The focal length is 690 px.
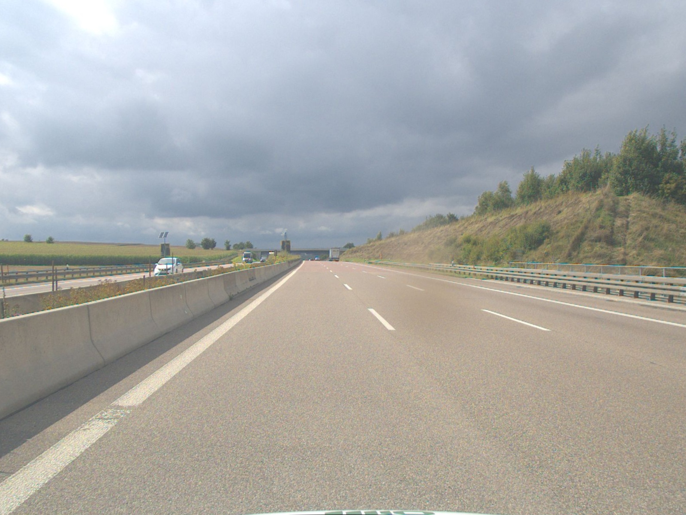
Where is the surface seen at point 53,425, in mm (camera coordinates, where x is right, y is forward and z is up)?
(-2552, 6107, -1411)

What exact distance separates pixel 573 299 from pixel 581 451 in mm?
22175

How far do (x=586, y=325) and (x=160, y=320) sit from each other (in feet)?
32.4

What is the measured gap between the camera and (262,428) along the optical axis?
20.4 feet

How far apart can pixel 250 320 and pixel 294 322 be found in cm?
116

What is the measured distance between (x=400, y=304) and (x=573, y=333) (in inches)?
341

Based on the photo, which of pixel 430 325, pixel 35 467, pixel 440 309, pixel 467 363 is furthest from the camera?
pixel 440 309

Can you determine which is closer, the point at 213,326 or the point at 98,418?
the point at 98,418

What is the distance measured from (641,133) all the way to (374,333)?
6180 cm

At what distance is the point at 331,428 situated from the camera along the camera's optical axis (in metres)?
6.22

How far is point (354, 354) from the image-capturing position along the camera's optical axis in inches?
429

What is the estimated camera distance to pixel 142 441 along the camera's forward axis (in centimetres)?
571

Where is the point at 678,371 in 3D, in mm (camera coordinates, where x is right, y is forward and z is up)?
(4737, 9780, -1540)

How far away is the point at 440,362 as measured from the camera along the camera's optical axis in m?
10.3

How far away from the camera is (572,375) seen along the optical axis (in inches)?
364

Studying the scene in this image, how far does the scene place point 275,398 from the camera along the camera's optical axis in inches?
298

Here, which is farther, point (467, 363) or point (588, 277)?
point (588, 277)

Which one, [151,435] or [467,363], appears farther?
[467,363]

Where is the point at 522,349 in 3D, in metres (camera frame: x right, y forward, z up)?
(3.10, 11.97, -1.51)

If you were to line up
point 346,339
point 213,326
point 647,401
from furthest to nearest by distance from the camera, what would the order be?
1. point 213,326
2. point 346,339
3. point 647,401

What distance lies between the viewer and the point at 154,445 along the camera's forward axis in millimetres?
5567

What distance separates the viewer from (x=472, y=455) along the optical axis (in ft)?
17.9

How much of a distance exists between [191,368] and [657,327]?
38.0 feet
